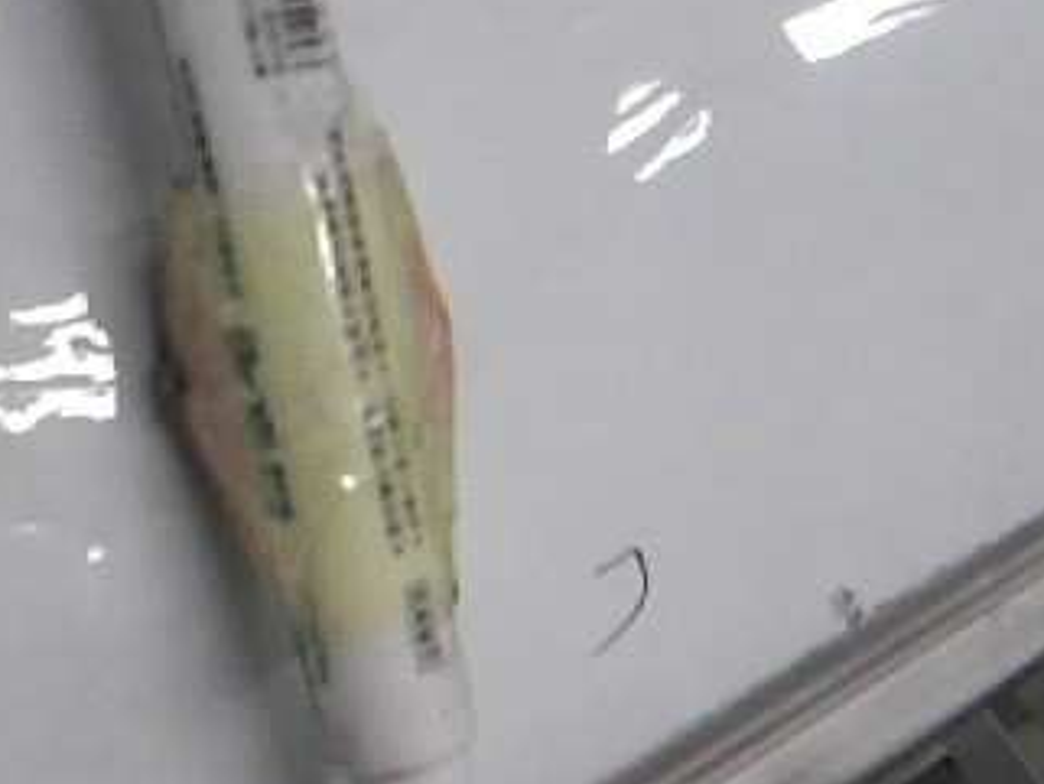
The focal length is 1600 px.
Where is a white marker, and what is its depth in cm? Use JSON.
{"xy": [304, 310], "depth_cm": 15.3}
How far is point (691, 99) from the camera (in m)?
0.20
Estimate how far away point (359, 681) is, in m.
0.16
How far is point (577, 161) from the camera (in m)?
0.20
